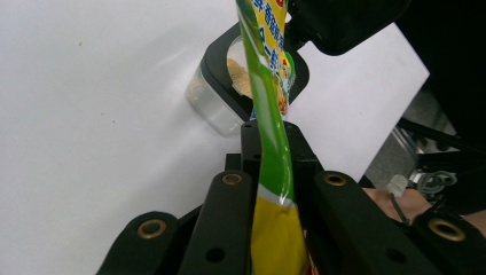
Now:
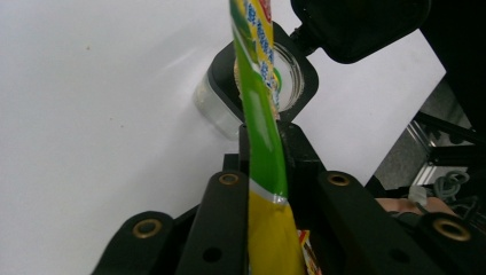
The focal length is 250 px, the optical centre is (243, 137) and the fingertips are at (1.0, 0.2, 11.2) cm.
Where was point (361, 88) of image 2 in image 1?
[350, 87]
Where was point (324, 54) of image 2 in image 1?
[314, 47]
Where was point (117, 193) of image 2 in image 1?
[111, 192]
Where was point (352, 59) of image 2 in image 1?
[341, 50]
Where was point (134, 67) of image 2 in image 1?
[126, 63]
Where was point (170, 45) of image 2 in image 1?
[162, 43]
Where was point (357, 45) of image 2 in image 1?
[344, 37]
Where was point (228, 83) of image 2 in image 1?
[223, 77]
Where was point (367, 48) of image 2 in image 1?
[354, 39]
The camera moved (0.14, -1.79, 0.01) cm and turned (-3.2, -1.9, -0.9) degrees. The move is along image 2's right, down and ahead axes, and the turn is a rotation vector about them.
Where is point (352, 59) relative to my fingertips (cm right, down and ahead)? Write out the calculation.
In image 1: (341, 50)
Lens distortion: small
Without the rotation = (341, 50) rotated by (3.2, 1.9, 0.9) degrees = (354, 34)
Disparity in y = 34 - 59 = -25 px
Pixels from centre = 34 - 137 = -103 px
Depth = (focal length × move down - pixels from centre × move ahead) / disparity = (250 × (-1.79) - (-103) × 0.01) / (-25) = (-447.5 - (-1.03)) / (-25) = -446.47 / (-25) = 17.9 cm
Right of the camera = (x - centre x) × depth / focal length = (352 - 243) × 17.9 / 250 = 7.8 cm
Down from the camera = (y - centre y) × depth / focal length = (59 - 137) × 17.9 / 250 = -5.6 cm
Offset = (right, down, depth) - fingertips = (7.8, -5.6, 17.9) - (1.0, 0.2, 11.2) = (6.8, -5.8, 6.7) cm
Between the fingers? no
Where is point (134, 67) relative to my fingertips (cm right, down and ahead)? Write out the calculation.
In image 1: (126, 63)
Lens distortion: small
Without the rotation = (126, 63) rotated by (3.2, 1.9, 0.9) degrees = (135, 47)
Disparity in y = 47 - 67 = -20 px
Pixels from centre = 47 - 137 = -90 px
Depth = (focal length × move down - pixels from centre × move ahead) / disparity = (250 × (-1.79) - (-90) × 0.01) / (-20) = (-447.5 - (-0.9)) / (-20) = -446.6 / (-20) = 22.3 cm
Right of the camera = (x - centre x) × depth / focal length = (134 - 243) × 22.3 / 250 = -9.7 cm
Down from the camera = (y - centre y) × depth / focal length = (67 - 137) × 22.3 / 250 = -6.2 cm
Offset = (right, down, depth) - fingertips = (-9.7, -6.2, 22.3) - (1.0, 0.2, 11.2) = (-10.7, -6.4, 11.1) cm
Between the fingers? no
